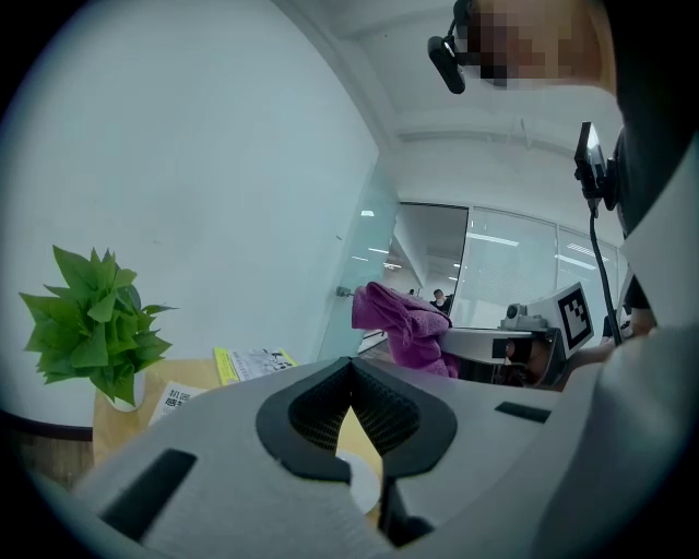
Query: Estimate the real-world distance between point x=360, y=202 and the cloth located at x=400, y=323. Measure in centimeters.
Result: Approx. 152.3 centimeters
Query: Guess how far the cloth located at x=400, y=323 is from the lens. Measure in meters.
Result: Approx. 0.144 meters
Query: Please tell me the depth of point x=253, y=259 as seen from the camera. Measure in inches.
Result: Approx. 31.0 inches
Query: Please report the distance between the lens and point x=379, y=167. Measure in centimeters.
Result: Approx. 161.4 centimeters
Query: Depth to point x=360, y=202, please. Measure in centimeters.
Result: Approx. 146.6 centimeters
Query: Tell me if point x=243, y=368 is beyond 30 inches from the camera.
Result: No
